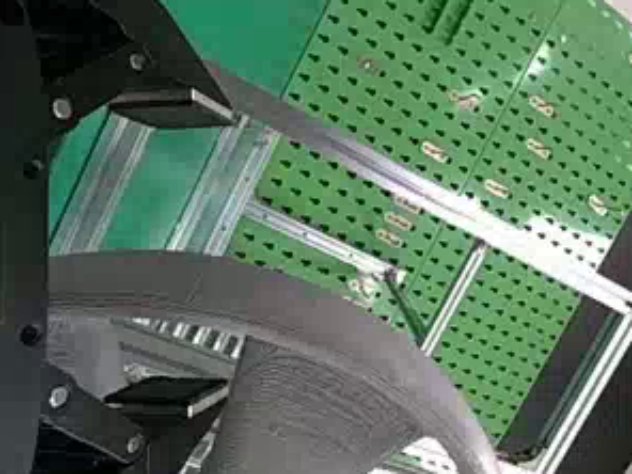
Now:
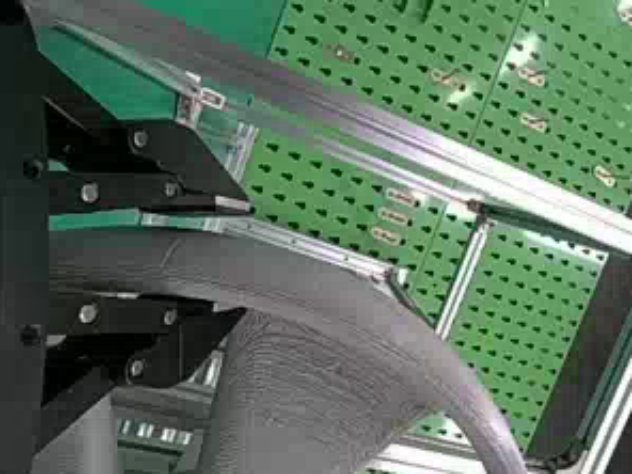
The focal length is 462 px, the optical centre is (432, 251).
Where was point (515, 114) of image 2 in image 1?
[522, 139]
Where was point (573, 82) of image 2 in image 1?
[579, 115]
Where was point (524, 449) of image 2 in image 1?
[493, 448]
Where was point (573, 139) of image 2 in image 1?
[572, 168]
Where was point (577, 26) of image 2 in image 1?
[589, 64]
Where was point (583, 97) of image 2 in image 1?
[587, 130]
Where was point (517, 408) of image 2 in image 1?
[491, 410]
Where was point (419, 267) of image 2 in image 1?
[417, 271]
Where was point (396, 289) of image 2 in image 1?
[393, 288]
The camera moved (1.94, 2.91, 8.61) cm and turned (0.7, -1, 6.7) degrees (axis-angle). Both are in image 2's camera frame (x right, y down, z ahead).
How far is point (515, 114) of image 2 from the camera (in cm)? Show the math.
Same point in image 1: (522, 139)
Lens distortion: small
Without the rotation = (522, 139) rotated by (-0.7, 1, -6.7) degrees = (517, 134)
Disparity in y = 134 - 114 = 20 px
Pixels from centre = 134 - 251 = -117 px
Depth = (focal length * move down - pixels from centre * move ahead) / disparity = (462 * 2.91 - (-117) * 8.61) / 20 = (1344.42 - (-1007.37)) / 20 = 2351.79 / 20 = 117.6 cm
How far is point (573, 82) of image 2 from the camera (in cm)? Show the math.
Same point in image 1: (579, 115)
Lens distortion: small
Without the rotation = (579, 115) rotated by (-0.7, 1, -6.7) degrees = (571, 104)
Disparity in y = 104 - 82 = 22 px
Pixels from centre = 104 - 251 = -147 px
Depth = (focal length * move down - pixels from centre * move ahead) / disparity = (462 * 2.91 - (-147) * 8.61) / 22 = (1344.42 - (-1265.67)) / 22 = 2610.09 / 22 = 118.6 cm
